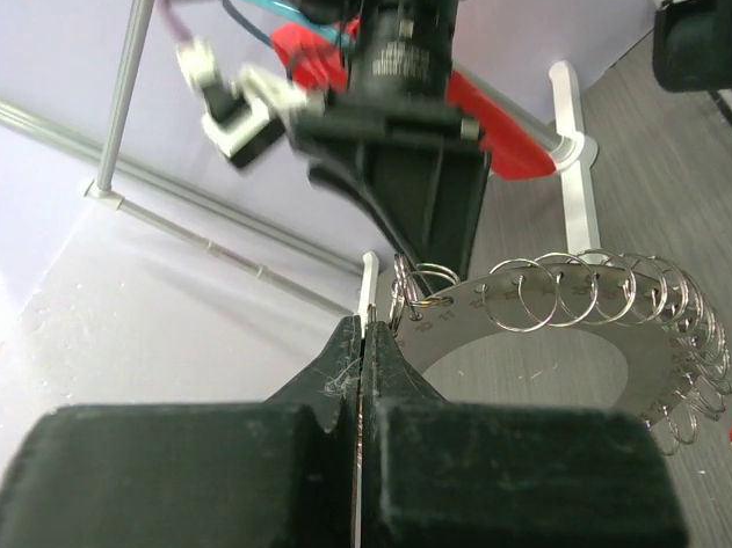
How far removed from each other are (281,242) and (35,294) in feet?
1.51

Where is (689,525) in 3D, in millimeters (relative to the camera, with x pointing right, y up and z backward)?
(241, -188, -333)

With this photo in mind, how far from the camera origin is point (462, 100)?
0.41 m

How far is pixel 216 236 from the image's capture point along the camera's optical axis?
936mm

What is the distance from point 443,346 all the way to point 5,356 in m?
0.75

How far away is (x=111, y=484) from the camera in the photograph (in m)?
0.03

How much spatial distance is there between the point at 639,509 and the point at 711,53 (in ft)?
1.34

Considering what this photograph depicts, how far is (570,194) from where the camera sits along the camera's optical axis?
55.4 cm

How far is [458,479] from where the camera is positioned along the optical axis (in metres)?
0.03

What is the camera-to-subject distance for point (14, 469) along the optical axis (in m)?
0.03

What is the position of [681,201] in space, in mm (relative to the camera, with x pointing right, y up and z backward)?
(310, 72, -441)

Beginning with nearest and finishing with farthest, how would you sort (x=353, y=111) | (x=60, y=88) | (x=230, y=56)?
(x=353, y=111)
(x=230, y=56)
(x=60, y=88)

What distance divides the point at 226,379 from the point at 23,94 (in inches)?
23.80

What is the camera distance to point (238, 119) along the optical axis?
24.8 cm

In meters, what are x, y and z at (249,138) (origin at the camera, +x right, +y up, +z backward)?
(-0.065, 0.076, -0.254)

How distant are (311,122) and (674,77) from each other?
31.4cm

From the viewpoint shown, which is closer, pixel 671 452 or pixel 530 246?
pixel 671 452

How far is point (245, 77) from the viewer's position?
0.25 meters

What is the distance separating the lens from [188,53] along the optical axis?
9.44 inches

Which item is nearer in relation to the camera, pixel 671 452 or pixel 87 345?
pixel 671 452

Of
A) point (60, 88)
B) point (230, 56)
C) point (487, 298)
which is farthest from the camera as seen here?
point (60, 88)

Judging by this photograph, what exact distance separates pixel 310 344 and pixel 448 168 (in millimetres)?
740
